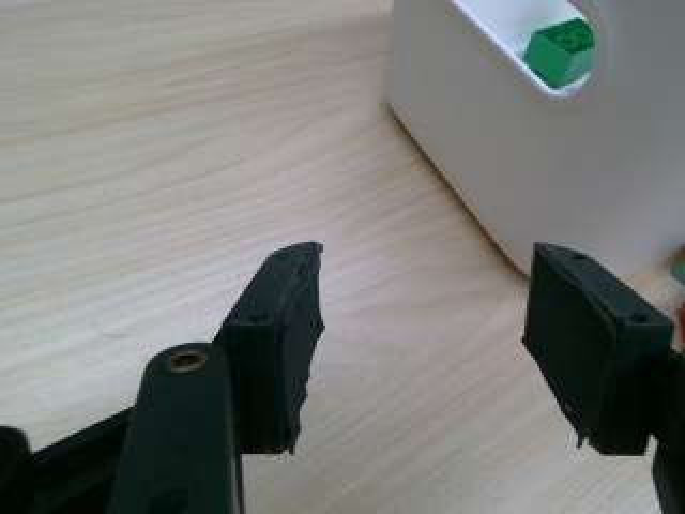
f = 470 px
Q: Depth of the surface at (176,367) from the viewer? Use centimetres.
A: roughly 7.2 centimetres
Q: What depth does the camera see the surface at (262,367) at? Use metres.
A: roughly 0.075 metres
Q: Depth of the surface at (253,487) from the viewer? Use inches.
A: roughly 6.1 inches
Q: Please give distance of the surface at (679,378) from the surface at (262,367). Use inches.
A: roughly 2.5 inches
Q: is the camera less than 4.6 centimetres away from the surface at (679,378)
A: no
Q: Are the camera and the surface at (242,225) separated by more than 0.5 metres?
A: no
